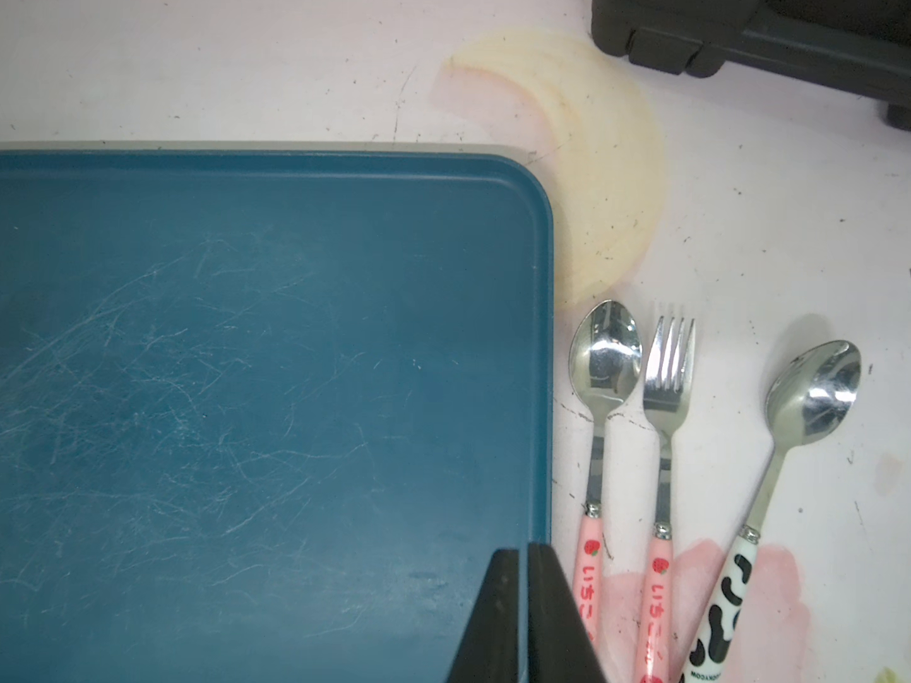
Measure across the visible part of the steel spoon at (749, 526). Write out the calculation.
True size: about 16.5 cm
Edges: (683, 667), (837, 341)
Size in pixels = sqrt((837 - 683)^2 + (667 - 341)^2) = 361 px
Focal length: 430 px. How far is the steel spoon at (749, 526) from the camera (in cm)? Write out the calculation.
Depth = focal length * true size / size in pixels = 430 * 16.5 / 361 = 19.7 cm
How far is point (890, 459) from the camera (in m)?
0.215
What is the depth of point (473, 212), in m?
0.229
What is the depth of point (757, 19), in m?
0.193
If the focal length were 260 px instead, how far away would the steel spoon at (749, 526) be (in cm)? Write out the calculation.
Depth = focal length * true size / size in pixels = 260 * 16.5 / 361 = 11.9 cm
